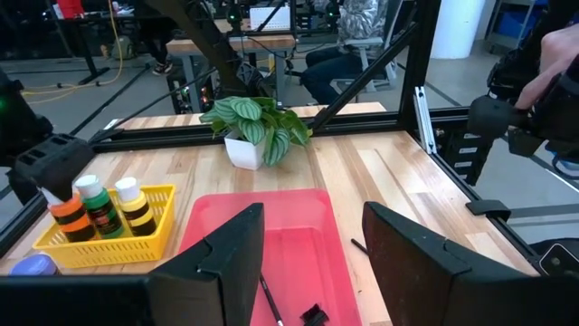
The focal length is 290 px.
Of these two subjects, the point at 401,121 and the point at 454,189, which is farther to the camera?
the point at 401,121

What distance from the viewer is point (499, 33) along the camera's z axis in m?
4.539

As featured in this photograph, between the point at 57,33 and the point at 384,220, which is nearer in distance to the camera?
the point at 384,220

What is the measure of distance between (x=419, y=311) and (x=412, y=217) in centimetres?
42.8

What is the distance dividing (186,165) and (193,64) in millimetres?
1520

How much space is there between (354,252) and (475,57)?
5311 mm

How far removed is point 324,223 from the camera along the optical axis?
0.425 metres

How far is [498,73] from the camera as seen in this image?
0.690 meters

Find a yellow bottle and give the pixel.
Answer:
(136, 204)

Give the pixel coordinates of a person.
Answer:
(557, 56)

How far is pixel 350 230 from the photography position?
0.446 m

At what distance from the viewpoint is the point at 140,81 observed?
4.134 m

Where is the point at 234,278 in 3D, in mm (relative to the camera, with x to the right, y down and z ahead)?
(-13, 25, 66)

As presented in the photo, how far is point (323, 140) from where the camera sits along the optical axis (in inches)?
27.08

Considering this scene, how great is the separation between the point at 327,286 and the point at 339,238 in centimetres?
7.2

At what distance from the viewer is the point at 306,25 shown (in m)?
2.169

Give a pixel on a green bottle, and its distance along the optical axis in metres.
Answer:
(99, 210), 0.405 metres

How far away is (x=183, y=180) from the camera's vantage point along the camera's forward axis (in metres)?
0.572

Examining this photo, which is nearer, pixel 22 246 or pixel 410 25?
pixel 22 246

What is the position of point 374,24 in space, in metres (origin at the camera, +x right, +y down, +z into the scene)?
(0.499, -0.839, 1.734)
